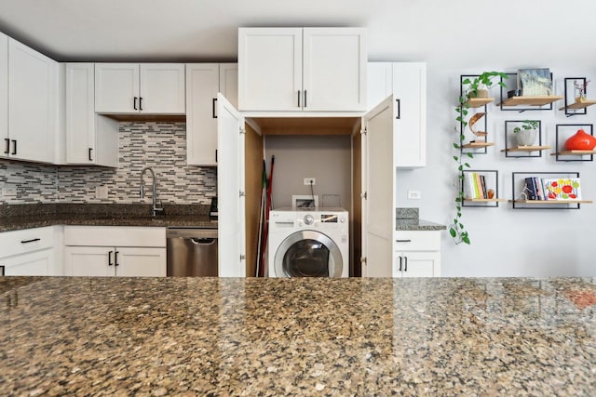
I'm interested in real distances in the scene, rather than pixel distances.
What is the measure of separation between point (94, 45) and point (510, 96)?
3.79 meters

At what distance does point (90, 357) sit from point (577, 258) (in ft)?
14.0

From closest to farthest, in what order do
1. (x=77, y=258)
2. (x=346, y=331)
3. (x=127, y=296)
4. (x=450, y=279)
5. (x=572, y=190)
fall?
(x=346, y=331) < (x=127, y=296) < (x=450, y=279) < (x=77, y=258) < (x=572, y=190)

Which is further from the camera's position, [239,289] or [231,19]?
[231,19]

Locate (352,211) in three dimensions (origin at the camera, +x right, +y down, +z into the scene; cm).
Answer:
(56, 13, 333)

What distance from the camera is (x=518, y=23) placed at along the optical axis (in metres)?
2.41

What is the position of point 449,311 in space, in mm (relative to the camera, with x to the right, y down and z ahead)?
(261, 196, 561)

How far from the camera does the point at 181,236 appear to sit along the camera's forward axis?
2.62 metres

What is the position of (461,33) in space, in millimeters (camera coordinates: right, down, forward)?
(1283, -1301, 2555)

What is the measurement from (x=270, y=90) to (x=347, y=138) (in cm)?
123

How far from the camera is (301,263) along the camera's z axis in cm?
274

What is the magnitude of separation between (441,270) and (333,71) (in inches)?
89.3

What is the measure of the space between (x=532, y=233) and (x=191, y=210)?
3.46 m

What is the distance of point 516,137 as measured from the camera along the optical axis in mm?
3178

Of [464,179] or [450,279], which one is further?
[464,179]

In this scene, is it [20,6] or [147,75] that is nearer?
[20,6]

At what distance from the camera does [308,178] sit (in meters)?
3.43

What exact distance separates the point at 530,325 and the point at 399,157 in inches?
100

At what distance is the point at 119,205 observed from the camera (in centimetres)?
326

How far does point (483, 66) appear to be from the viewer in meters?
3.21

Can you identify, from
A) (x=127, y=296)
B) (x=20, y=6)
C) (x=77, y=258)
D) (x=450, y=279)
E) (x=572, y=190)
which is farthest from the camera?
(x=572, y=190)

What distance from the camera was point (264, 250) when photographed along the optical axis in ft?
10.3

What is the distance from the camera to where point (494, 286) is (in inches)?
27.7
